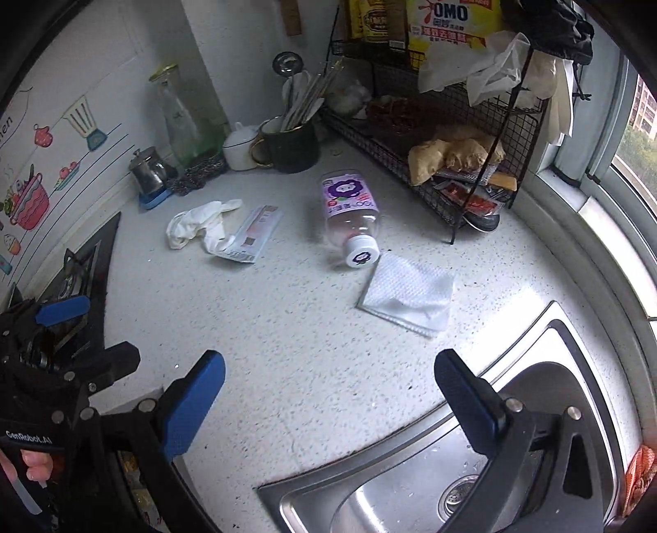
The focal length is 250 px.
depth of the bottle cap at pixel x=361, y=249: 0.26 m
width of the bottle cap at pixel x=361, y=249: 0.04 m
